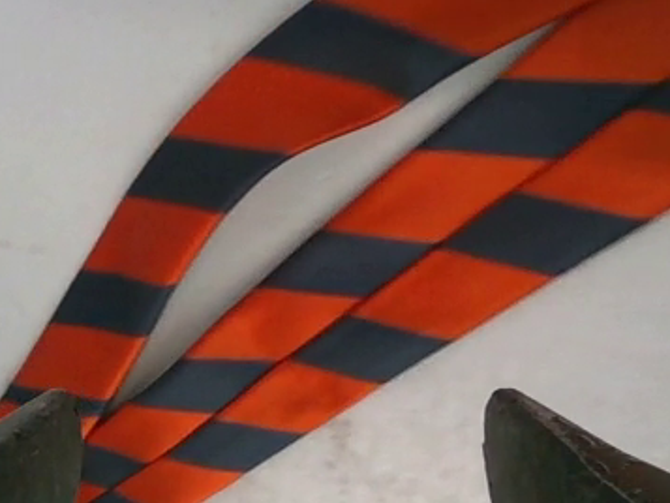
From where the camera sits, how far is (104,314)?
0.818 ft

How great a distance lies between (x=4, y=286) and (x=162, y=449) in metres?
0.08

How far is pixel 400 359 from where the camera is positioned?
8.74 inches

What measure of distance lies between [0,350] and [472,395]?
6.58 inches

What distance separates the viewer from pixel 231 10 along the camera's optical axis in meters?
0.22

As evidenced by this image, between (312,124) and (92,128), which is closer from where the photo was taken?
(312,124)

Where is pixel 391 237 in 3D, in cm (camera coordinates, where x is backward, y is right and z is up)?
(-21.5, 1.4, 0.3)

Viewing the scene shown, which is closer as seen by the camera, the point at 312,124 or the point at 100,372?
the point at 312,124

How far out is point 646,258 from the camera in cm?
19.8

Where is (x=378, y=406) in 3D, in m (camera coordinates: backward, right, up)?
(-0.232, 0.012, -0.045)

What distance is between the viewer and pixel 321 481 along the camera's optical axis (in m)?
0.24

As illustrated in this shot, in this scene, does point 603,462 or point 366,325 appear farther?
point 366,325

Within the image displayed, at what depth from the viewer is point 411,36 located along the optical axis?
0.20 metres

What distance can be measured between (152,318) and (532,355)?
113mm

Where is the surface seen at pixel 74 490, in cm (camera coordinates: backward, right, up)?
(-13.9, -4.7, -4.3)

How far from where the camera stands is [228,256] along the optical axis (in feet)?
0.78

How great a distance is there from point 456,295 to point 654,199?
2.05 inches

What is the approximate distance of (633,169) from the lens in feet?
0.63

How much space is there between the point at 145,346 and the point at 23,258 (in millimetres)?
53

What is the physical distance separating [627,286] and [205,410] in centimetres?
12.6

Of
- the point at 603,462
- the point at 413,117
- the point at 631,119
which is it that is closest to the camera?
the point at 603,462

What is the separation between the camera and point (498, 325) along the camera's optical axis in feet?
0.70

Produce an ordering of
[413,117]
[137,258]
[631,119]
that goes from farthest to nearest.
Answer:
[137,258] > [413,117] > [631,119]
